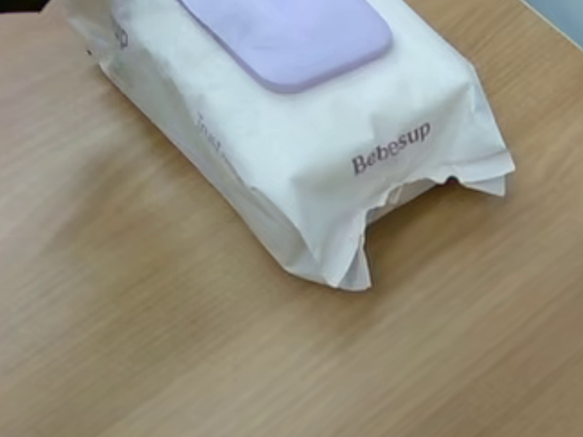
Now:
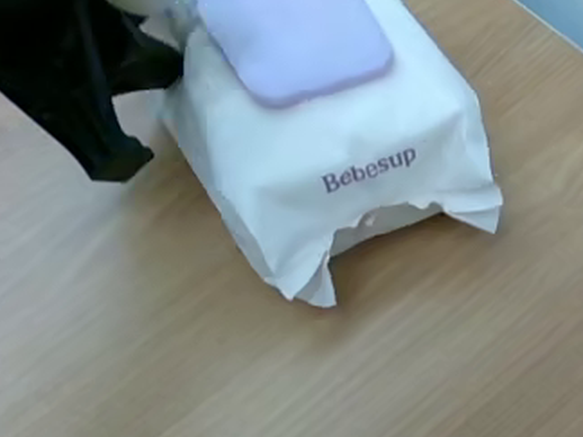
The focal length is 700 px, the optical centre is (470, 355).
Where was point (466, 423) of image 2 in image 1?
[441, 409]
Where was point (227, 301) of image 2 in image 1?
[202, 279]
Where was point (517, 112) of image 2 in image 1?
[501, 98]
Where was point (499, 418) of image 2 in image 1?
[474, 404]
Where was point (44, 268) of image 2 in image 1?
[12, 240]
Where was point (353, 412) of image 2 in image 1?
[327, 395]
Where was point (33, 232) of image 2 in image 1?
[1, 202]
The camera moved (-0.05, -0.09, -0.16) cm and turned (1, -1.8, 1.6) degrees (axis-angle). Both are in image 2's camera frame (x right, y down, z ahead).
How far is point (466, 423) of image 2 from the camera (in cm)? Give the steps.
In image 1: (441, 409)
Lens distortion: small
Without the rotation = (441, 409) rotated by (-1, 1.8, -1.6) degrees = (465, 422)
Shift in x = 465 − 466 = -1 px, too small to triangulate
Estimated depth ≈ 31.0 cm
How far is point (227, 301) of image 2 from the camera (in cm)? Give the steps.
In image 1: (202, 279)
Lens distortion: small
Without the rotation = (202, 279) rotated by (-1, 1.8, -1.6) degrees = (226, 299)
Shift in y = 299 − 301 = -2 px, too small to triangulate
Estimated depth ≈ 32.9 cm
